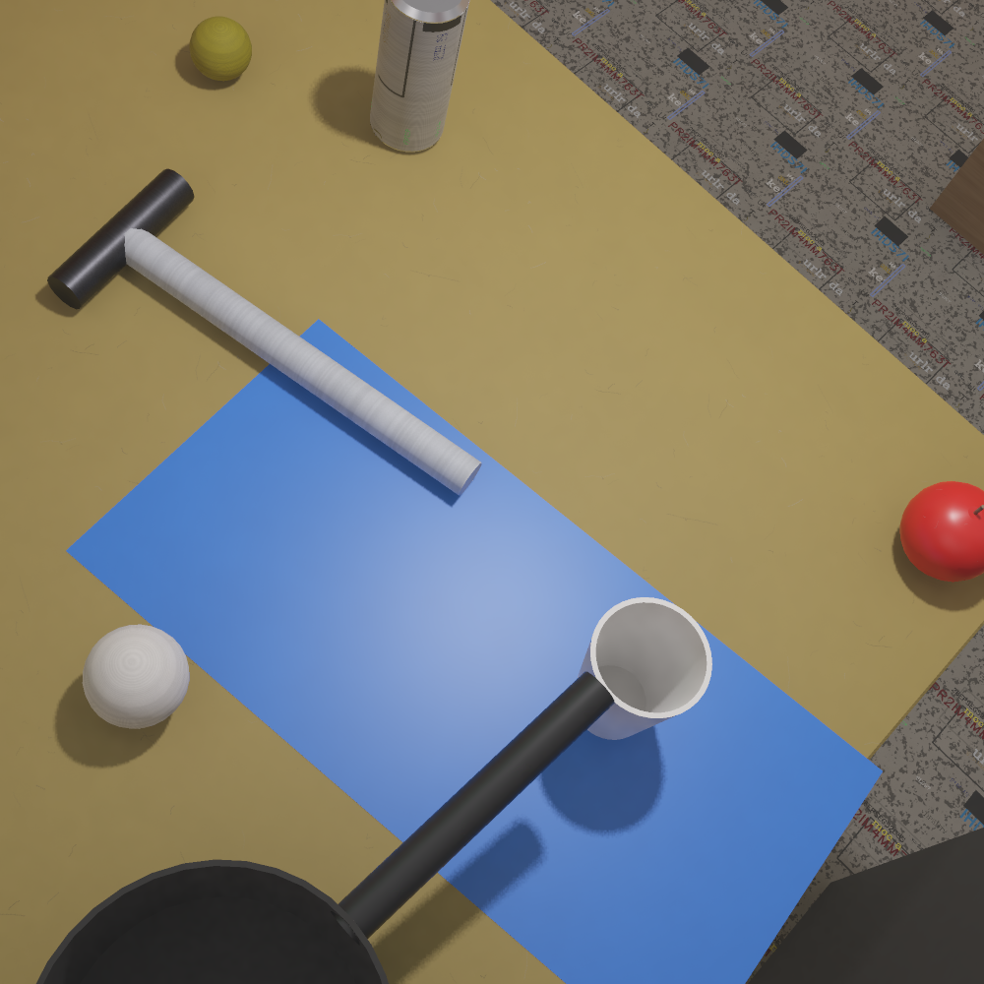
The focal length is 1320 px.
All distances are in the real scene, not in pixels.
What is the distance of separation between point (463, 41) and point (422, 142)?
11.4cm

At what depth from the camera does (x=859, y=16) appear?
221.9 cm

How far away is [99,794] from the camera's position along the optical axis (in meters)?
0.724

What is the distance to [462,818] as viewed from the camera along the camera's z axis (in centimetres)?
64.4

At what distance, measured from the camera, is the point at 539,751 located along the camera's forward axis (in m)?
0.655

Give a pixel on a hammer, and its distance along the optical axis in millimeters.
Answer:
[247, 325], 831 millimeters

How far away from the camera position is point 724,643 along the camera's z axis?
82.3cm

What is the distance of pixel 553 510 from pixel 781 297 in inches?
9.67

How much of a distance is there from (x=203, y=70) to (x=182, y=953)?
1.900 ft

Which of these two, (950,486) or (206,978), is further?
(950,486)

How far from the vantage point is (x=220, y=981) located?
69.2 centimetres

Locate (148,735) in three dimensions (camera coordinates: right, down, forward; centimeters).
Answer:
(-19.3, 13.7, 74.1)

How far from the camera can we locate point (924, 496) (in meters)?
0.840

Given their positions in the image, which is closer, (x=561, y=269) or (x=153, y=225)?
(x=153, y=225)

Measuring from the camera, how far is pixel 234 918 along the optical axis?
70.6 centimetres

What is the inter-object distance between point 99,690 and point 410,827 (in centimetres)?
18.8

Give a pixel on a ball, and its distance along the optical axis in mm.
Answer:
[220, 48], 901 mm

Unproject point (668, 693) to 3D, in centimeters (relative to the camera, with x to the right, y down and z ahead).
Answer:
(10.2, 11.6, 76.2)

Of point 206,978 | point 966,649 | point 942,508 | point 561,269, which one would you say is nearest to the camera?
point 206,978
